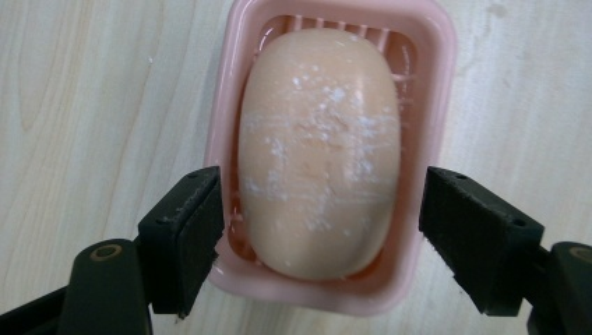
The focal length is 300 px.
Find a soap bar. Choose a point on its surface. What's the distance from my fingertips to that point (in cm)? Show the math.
Where the fingertips would meet: pixel (321, 187), depth ≈ 11.4 cm
Soap bar: pixel (319, 141), depth ≈ 9.8 cm
Forward = object depth - fingertip depth = 9.8 - 11.4 = -1.6 cm
Right of the fingertips ≈ -0.2 cm
Down from the fingertips ≈ -1.6 cm
Distance = √(forward² + right² + down²) = √((-1.6)² + (-0.2)² + (-1.6)²) = 2.3 cm
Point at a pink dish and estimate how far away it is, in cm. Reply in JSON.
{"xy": [405, 25], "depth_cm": 12.2}
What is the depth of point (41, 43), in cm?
14.6
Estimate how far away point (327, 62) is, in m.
0.10
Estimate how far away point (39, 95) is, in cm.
14.8
